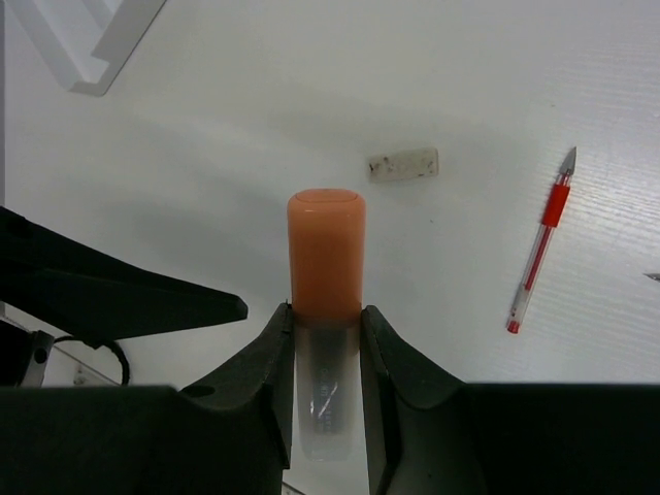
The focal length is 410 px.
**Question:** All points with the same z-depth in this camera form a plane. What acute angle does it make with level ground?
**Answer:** roughly 26°

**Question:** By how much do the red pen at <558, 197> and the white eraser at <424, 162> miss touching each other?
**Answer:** roughly 0.078 metres

